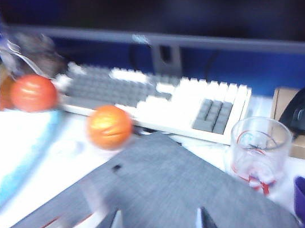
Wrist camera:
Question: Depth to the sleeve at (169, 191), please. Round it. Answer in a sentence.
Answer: In this image, the depth of the sleeve at (169, 191) is roughly 13 in.

